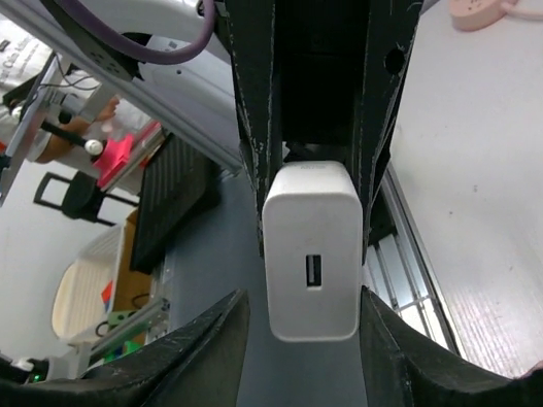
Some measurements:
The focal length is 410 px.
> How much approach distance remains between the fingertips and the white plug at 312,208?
About 0.2 in.
